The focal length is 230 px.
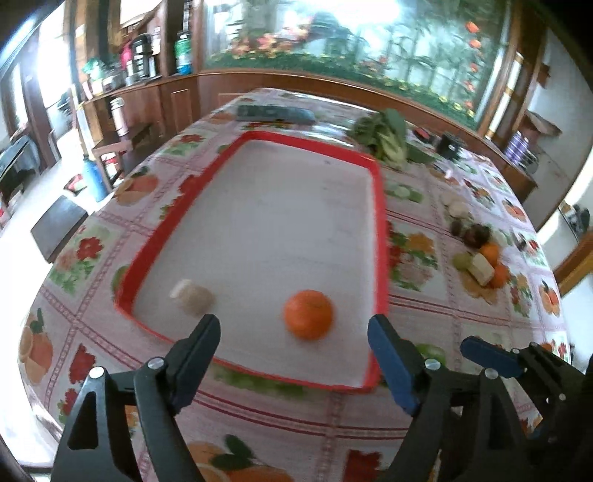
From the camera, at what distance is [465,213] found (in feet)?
0.91

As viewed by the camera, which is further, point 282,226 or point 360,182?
point 360,182

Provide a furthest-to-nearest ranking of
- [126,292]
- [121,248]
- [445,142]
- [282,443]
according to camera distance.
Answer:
1. [445,142]
2. [121,248]
3. [126,292]
4. [282,443]

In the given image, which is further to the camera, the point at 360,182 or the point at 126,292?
the point at 360,182

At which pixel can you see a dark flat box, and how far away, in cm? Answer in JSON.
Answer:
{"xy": [276, 113], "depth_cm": 40.6}

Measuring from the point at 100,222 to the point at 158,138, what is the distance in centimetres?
134.7

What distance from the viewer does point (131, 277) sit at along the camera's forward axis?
0.505ft

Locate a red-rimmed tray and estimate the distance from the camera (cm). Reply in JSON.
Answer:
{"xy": [382, 237], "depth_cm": 20.9}

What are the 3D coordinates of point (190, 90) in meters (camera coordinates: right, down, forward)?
(-0.619, -0.994, 1.000)

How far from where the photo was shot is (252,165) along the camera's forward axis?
28.8 cm

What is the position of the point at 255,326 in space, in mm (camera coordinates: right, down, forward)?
(-29, 55, 168)

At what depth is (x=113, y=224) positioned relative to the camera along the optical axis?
0.20 m

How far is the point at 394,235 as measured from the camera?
0.25m

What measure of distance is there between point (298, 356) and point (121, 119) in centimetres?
148.6

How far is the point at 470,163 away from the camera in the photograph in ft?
1.49

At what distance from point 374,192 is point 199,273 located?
223mm

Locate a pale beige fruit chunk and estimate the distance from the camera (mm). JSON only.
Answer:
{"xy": [193, 297], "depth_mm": 153}

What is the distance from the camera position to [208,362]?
90mm

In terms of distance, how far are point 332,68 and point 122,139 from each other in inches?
49.56

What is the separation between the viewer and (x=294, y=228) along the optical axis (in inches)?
9.07
